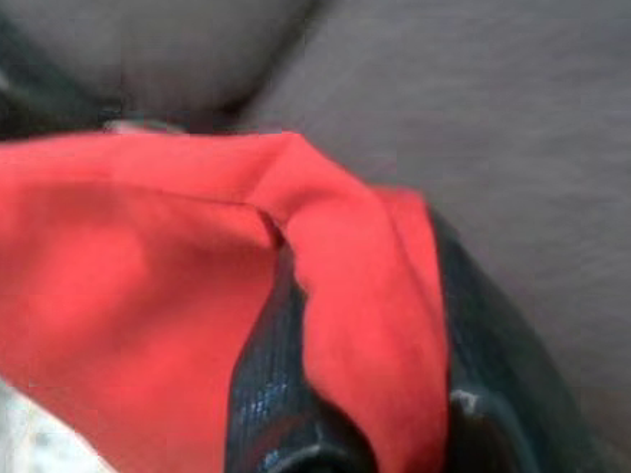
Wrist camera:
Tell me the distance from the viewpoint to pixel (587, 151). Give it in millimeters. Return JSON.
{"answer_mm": 253}
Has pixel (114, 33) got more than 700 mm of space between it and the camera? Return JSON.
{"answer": false}
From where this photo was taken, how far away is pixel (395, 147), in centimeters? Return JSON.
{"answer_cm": 30.9}
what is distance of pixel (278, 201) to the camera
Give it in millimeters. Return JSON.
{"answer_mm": 79}
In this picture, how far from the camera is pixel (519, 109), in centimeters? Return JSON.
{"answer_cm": 27.6}
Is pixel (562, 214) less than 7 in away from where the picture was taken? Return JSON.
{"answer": false}
